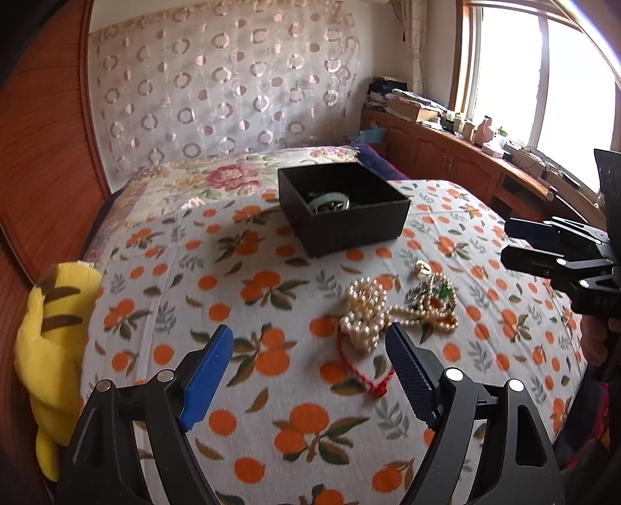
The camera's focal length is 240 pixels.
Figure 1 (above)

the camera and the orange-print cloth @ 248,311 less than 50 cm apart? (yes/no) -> yes
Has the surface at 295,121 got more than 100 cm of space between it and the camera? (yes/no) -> yes
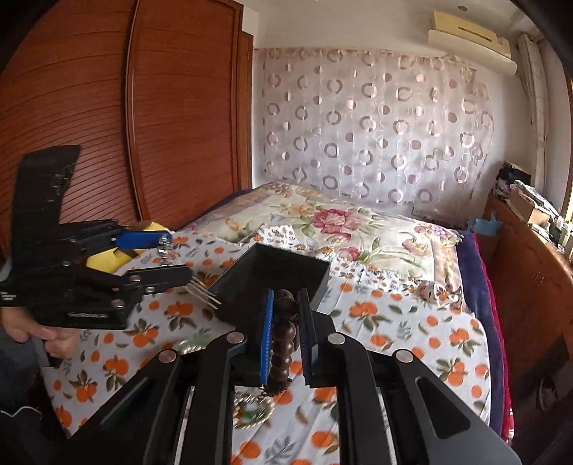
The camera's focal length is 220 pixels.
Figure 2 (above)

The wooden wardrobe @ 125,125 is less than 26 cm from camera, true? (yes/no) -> no
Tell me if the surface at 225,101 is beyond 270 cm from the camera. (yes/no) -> no
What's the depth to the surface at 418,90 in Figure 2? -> 128 cm
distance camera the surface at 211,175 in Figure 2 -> 120 cm
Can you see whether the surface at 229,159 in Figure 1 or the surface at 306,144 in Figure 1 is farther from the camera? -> the surface at 306,144 in Figure 1
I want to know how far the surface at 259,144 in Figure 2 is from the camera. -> 223 cm
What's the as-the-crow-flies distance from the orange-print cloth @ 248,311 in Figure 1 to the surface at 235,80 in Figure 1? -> 201 cm
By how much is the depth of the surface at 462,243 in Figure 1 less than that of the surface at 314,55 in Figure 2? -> 122 cm
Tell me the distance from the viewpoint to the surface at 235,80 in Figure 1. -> 142 cm
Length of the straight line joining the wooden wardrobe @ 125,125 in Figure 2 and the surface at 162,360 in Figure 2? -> 101 cm
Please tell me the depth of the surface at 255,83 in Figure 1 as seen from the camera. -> 150 cm
